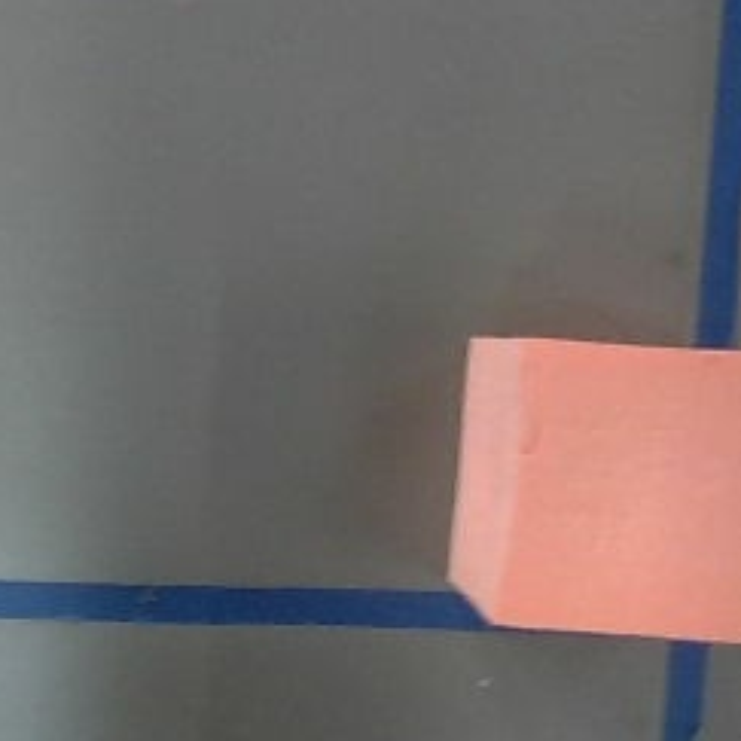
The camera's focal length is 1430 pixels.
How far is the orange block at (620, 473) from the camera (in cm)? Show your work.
Actual size ~ 6.2 cm
Edge pixels: (608, 633), (630, 344)
Apparent size = sqrt((630 - 608)**2 + (633 - 344)**2) = 290 px
Distance from the camera = focal length * actual size / apparent size = 1430 * 6.2 / 290 = 30.6 cm
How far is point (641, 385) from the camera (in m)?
0.306
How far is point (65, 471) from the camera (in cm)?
37.0
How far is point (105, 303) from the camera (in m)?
0.367
